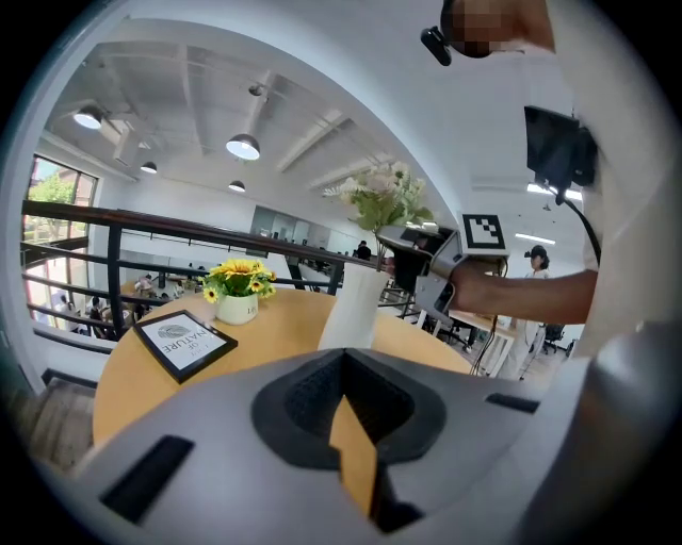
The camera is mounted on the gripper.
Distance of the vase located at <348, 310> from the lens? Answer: 0.23 metres.
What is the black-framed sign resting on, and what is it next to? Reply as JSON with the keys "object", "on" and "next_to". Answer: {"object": "black-framed sign", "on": "round wooden table", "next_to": "small white pot of yellow flowers"}
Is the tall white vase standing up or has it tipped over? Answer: The tall white vase is standing upright.
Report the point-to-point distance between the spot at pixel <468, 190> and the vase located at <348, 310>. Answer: 4.12 metres.
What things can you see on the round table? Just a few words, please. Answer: Framed sign, potted yellow flowers, white vase
